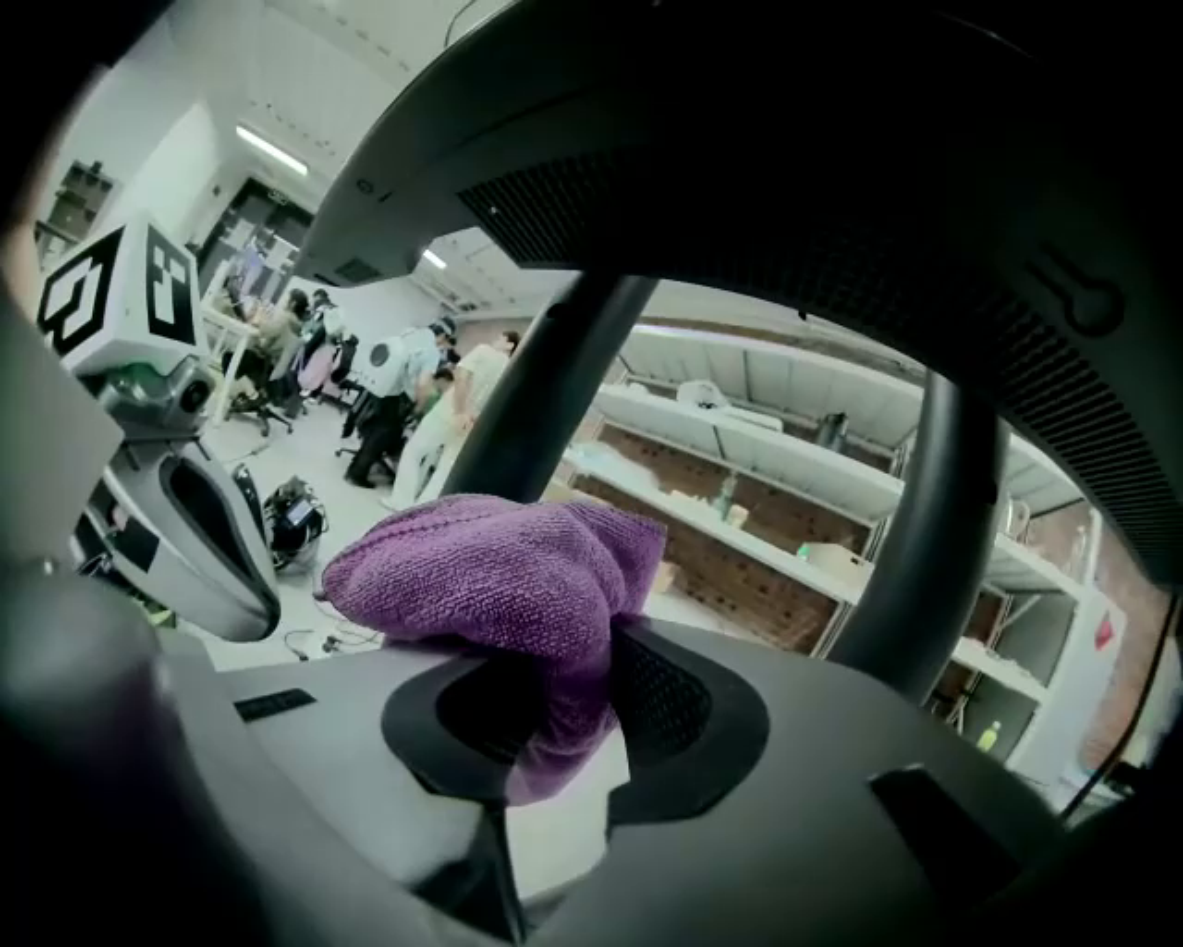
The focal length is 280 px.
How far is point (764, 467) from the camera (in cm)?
138.7
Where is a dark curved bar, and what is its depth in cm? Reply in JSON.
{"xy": [536, 409], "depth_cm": 13.1}
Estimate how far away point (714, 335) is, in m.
1.300
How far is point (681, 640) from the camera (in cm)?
7.8
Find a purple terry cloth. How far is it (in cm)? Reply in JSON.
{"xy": [536, 579], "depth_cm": 7.8}
